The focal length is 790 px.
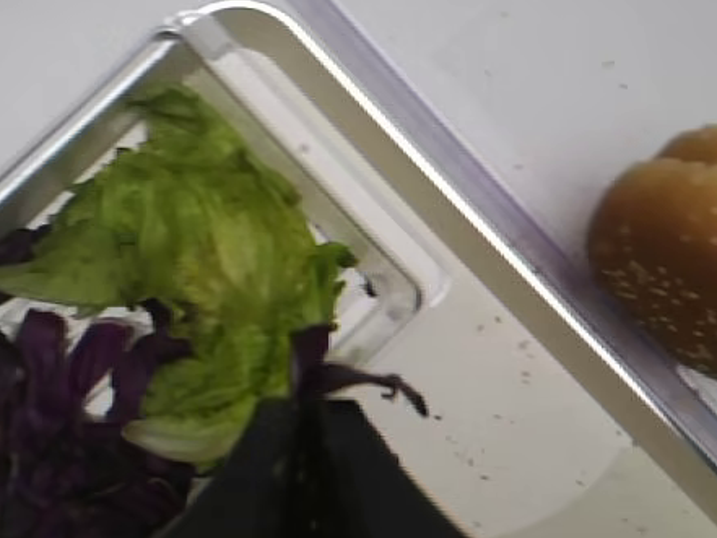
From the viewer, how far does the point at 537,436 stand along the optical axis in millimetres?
325

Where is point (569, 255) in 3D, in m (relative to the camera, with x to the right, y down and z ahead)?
(0.085, -0.005, 0.328)

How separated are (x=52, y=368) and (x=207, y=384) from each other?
0.057 metres

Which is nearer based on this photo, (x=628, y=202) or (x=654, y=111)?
(x=628, y=202)

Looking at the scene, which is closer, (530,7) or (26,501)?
(26,501)

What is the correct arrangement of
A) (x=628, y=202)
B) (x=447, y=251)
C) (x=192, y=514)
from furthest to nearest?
(x=447, y=251) → (x=628, y=202) → (x=192, y=514)

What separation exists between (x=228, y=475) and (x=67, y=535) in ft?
0.698

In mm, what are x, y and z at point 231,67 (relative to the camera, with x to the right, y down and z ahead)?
(-43, -68, 267)

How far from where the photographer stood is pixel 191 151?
0.293 meters

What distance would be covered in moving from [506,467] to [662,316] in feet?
0.293

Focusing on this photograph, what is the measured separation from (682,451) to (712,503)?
0.027 metres

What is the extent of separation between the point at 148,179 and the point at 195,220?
0.024m

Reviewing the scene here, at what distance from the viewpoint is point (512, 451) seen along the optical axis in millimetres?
323

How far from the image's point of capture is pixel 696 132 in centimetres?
28.0

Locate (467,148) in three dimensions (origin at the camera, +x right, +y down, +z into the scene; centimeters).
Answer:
(4.4, -4.9, 32.6)

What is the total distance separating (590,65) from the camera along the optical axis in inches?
13.12

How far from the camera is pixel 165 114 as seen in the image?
0.978ft

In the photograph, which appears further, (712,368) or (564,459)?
(564,459)

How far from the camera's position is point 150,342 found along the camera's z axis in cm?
29.7

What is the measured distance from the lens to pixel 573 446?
327mm

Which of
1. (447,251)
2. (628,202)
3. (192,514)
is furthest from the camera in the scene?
(447,251)

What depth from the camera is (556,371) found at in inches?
12.88

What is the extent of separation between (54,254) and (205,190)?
0.060 metres
